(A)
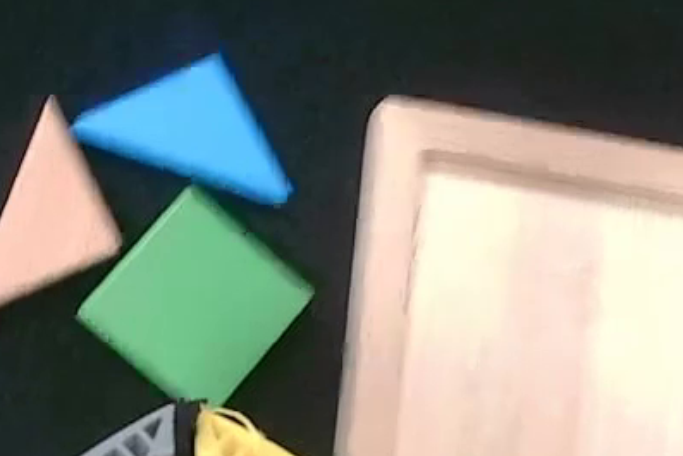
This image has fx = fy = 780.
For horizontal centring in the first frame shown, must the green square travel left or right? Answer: Right.
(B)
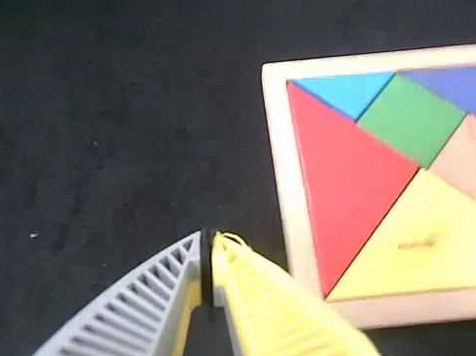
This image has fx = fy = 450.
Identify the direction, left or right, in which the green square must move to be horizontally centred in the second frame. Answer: Left.
